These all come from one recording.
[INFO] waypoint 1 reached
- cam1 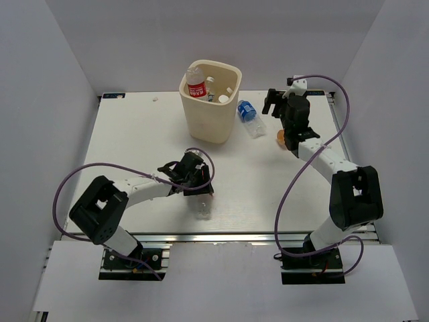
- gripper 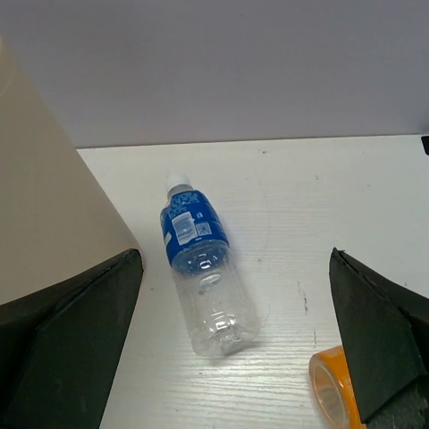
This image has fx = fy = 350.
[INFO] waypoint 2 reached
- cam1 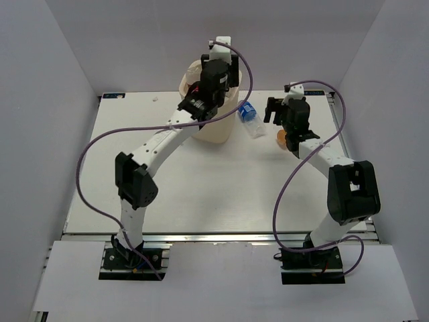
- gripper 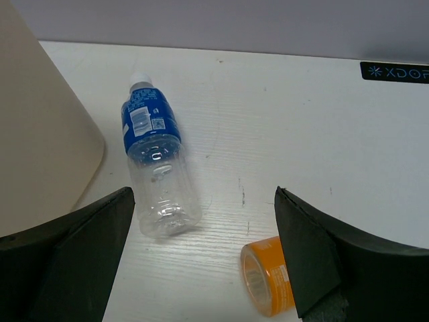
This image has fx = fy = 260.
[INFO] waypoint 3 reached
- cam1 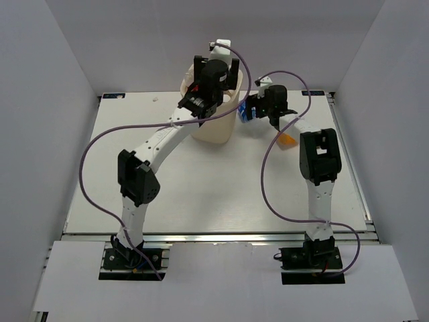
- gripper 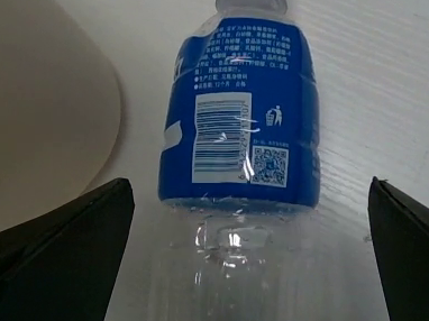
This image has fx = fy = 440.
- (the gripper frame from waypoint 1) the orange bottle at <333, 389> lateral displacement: Right 7.0 centimetres.
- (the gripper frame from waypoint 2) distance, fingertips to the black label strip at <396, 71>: 38.9 centimetres.
